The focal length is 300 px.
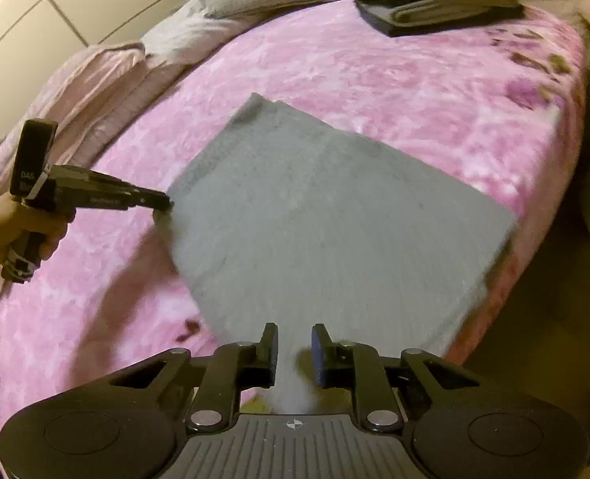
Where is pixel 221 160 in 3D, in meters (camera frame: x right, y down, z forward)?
(-0.091, -0.100, 0.359)

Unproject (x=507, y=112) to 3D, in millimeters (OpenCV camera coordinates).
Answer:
(245, -151, 262)

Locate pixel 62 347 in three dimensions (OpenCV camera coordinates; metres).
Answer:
(-0.345, 0.154, 0.327)

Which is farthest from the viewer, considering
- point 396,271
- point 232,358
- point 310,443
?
point 396,271

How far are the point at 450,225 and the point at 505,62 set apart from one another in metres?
0.333

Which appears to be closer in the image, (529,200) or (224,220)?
(529,200)

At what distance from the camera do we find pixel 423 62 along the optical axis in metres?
0.356

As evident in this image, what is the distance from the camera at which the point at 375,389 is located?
6.6 cm

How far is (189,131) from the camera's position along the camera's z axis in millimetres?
479

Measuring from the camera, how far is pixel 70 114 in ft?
1.790

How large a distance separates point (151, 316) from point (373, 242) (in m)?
0.242

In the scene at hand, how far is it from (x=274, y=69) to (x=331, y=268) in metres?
0.432

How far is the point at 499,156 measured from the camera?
24.2 cm

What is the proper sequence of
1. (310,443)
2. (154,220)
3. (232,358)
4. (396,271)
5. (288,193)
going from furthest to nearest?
1. (154,220)
2. (288,193)
3. (396,271)
4. (232,358)
5. (310,443)

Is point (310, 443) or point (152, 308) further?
point (152, 308)

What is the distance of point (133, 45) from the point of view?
1.818 feet

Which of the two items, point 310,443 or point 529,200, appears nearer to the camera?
point 310,443

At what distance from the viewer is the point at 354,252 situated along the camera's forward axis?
22.5 centimetres

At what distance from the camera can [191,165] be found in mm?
383

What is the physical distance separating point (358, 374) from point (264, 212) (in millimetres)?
222

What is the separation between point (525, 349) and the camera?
1.619 ft

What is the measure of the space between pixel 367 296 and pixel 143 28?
2496 mm
